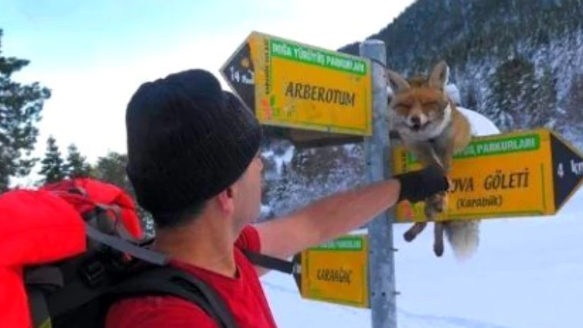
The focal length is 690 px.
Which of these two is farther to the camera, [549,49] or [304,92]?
[549,49]

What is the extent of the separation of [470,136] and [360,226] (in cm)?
60

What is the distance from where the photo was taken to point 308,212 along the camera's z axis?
224 cm

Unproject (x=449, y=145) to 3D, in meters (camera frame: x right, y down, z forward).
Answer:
(0.58, -0.07, 2.49)

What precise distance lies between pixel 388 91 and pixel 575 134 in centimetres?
2595

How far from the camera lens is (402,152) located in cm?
265

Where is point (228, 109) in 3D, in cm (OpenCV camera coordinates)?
(-11, -10, 126)

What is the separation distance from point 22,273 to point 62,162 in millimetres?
30170

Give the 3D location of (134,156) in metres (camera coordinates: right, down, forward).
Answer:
(-0.27, -0.01, 1.23)

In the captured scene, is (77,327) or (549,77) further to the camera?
(549,77)

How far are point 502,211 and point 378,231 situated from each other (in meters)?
0.46

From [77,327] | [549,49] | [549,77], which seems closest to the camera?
[77,327]

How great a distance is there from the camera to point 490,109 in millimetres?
30511

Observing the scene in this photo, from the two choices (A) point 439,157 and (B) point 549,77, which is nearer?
(A) point 439,157

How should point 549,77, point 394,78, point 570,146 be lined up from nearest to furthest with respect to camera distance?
1. point 570,146
2. point 394,78
3. point 549,77

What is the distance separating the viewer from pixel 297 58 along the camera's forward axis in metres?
2.41

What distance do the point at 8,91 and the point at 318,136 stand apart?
15.1 m

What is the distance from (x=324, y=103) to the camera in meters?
2.47

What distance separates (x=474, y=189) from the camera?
2466 millimetres

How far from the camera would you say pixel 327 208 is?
88.8 inches

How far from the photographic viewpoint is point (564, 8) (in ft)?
200

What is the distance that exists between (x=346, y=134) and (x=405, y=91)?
0.29 meters

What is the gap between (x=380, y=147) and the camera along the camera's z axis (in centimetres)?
261
